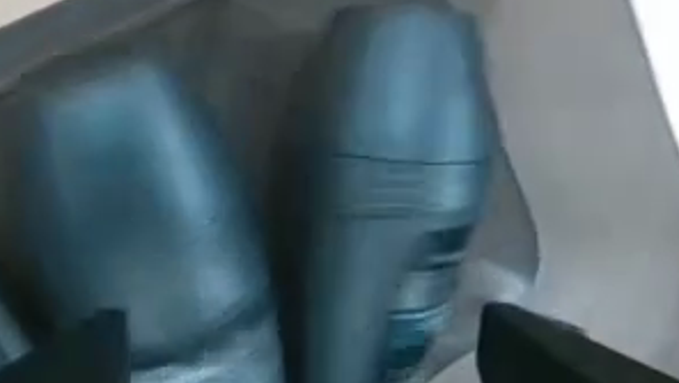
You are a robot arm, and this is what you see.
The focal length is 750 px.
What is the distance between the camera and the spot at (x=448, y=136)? 0.153 m
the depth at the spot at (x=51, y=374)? 0.077 m
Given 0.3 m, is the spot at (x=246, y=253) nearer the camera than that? yes
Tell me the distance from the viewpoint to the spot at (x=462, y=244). 0.161 m
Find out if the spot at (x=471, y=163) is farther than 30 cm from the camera no
